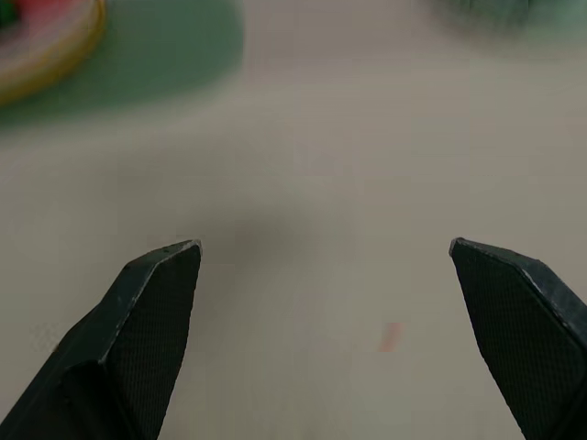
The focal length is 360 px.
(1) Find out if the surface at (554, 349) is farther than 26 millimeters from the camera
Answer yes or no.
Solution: Yes
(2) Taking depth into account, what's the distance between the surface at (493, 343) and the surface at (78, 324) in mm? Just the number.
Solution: 86
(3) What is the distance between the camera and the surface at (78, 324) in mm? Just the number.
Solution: 64
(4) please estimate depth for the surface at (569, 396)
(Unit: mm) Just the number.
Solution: 60
